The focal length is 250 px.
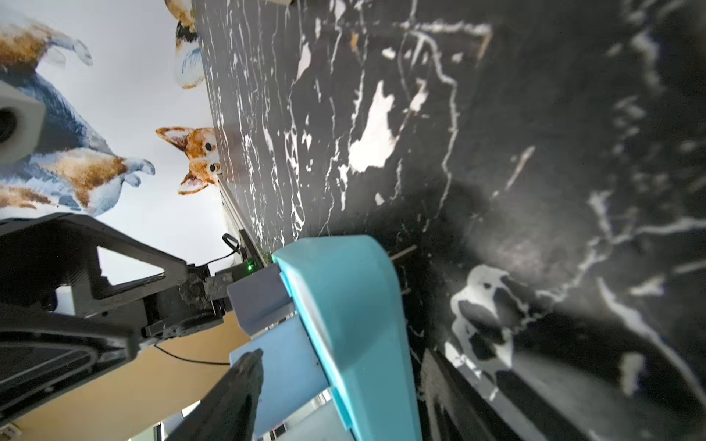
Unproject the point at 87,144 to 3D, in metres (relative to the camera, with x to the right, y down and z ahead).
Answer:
(-0.470, -0.135, 0.452)

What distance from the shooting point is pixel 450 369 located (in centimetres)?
8.2

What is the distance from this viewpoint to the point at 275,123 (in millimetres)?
209

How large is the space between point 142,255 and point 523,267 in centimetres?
20.5

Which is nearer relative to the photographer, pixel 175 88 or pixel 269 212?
pixel 269 212

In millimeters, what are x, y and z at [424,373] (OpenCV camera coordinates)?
(40, 69, 121)

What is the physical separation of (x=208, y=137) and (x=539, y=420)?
0.64 m

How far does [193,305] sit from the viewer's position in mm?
339

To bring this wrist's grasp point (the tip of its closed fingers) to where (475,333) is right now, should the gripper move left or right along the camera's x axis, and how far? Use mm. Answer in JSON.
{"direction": "right", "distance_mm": 49}

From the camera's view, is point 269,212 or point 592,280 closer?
point 592,280

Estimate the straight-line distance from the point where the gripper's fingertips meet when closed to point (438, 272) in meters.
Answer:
0.05

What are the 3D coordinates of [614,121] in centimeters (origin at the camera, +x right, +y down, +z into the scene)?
(5.7, -2.0, 5.1)

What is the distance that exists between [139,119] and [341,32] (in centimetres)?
54.3

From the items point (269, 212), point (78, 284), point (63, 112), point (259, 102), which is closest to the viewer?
point (78, 284)

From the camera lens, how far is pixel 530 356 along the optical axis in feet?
0.25

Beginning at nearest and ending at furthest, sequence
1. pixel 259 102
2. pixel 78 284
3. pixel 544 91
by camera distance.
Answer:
pixel 544 91 → pixel 78 284 → pixel 259 102

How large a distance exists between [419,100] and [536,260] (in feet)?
0.20

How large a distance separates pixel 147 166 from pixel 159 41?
0.731 feet

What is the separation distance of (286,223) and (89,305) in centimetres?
14.7

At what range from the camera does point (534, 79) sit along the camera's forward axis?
0.06 meters

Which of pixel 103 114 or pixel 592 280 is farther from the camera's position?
pixel 103 114

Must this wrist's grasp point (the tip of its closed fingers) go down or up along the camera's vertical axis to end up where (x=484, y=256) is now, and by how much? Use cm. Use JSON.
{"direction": "up", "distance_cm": 4.0}

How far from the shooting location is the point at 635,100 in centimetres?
4.9

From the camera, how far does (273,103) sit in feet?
0.66

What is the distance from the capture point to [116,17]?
399 mm

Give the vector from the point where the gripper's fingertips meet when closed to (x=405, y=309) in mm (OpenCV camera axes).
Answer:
(30, -10, 29)

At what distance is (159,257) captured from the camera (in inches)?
6.49
